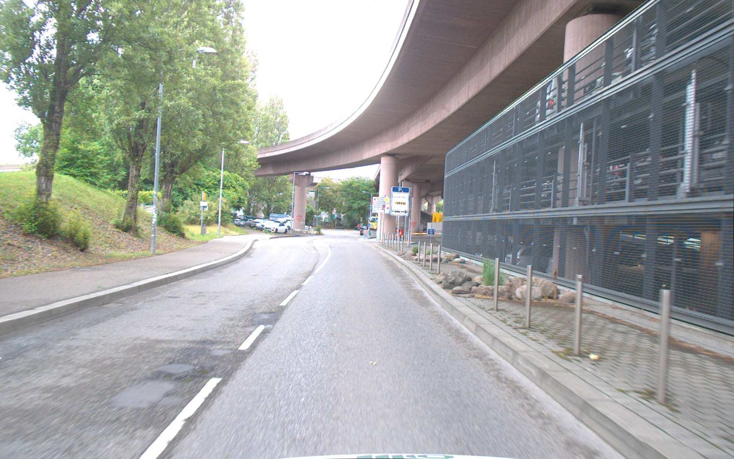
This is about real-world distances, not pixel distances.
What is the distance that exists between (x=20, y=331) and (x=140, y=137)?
22.9 meters

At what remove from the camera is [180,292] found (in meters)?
14.1

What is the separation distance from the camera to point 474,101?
35.6 meters

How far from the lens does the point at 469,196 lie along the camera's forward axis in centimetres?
3089

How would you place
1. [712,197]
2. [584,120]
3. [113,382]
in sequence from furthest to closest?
[584,120] > [712,197] > [113,382]

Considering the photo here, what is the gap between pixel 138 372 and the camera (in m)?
6.46

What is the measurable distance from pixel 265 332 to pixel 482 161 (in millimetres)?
20504

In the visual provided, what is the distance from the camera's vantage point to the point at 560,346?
24.9 feet

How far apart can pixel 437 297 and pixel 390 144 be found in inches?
1977

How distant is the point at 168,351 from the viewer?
754 centimetres

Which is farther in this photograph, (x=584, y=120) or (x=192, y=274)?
(x=192, y=274)

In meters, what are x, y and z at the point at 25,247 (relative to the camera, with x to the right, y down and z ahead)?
(-10.36, 0.63, 18.41)

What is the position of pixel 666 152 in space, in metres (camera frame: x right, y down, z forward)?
(5.51, -1.32, 11.59)

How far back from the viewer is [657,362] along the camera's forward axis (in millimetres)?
6986

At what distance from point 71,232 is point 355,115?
42.3m

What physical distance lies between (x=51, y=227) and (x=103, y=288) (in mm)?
8801

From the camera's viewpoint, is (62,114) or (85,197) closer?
(62,114)

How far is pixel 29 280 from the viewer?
13.7 meters

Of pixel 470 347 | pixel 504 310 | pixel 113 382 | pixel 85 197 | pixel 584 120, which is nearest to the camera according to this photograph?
pixel 113 382

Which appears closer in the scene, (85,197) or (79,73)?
(79,73)

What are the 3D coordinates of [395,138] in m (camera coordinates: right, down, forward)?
(2.21, -8.33, 61.80)

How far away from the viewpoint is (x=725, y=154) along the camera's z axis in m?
9.64

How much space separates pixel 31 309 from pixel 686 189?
11.0 m
